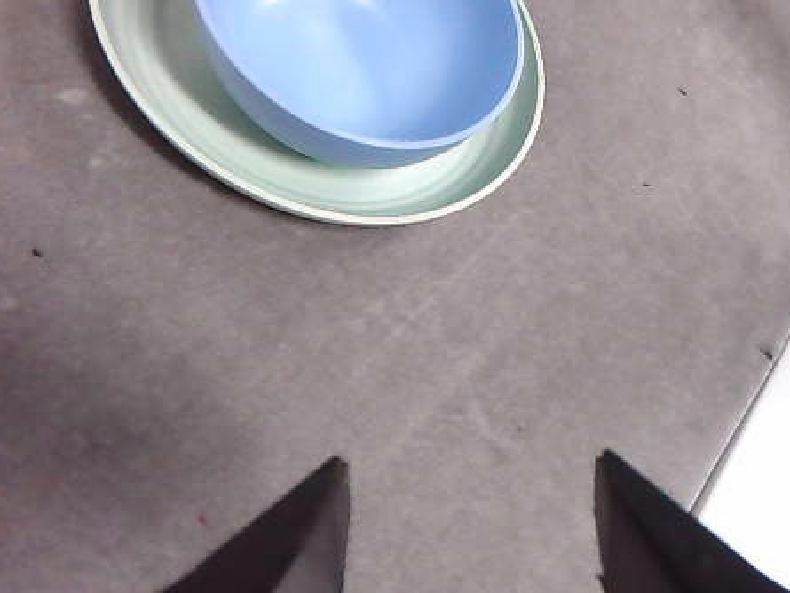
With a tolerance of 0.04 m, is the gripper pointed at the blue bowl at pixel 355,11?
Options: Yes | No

No

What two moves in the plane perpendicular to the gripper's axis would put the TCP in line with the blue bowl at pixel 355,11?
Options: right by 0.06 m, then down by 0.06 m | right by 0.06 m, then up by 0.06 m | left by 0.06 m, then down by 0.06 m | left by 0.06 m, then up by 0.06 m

left by 0.06 m, then up by 0.06 m

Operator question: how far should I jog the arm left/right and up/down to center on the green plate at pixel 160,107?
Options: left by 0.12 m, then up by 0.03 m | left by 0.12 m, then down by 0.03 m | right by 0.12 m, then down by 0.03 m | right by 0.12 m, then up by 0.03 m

left by 0.12 m, then up by 0.03 m

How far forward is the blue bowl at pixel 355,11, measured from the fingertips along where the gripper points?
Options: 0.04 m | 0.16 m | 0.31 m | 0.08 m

0.31 m

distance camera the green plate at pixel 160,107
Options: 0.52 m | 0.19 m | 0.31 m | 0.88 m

0.31 m

